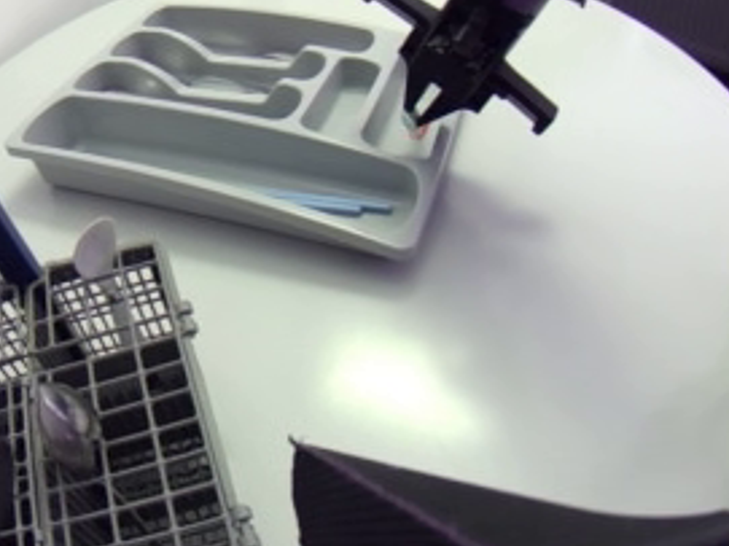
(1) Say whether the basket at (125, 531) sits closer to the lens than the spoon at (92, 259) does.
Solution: Yes
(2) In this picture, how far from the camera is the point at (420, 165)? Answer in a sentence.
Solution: The camera sees the point at (420, 165) at a depth of 46.1 cm.
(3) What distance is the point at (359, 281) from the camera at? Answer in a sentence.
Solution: Looking through the camera, the point at (359, 281) is about 43.1 cm away.
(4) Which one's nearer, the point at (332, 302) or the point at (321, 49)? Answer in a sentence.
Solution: When the point at (332, 302) and the point at (321, 49) are compared by distance to the camera, the closer is the point at (332, 302).
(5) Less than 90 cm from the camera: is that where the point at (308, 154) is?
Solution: Yes
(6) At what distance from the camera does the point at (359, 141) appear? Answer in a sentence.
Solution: The distance from the camera to the point at (359, 141) is 47.0 cm.
